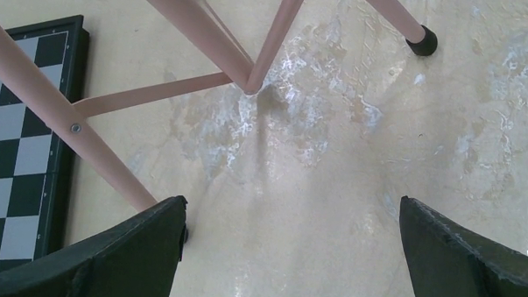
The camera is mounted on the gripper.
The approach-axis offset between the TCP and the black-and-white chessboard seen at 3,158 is 5.5 inches.
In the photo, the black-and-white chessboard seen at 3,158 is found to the left of the gripper.
